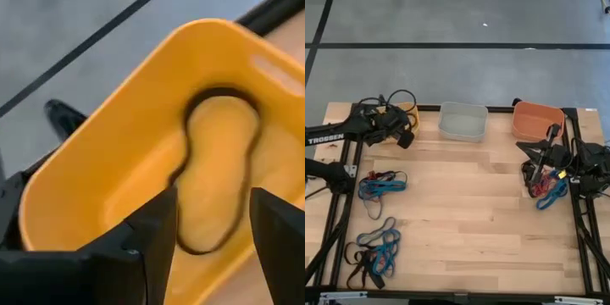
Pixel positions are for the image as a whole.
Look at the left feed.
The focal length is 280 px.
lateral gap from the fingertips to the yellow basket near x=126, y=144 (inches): 2.4 left
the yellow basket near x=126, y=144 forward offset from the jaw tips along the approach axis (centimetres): 12.3
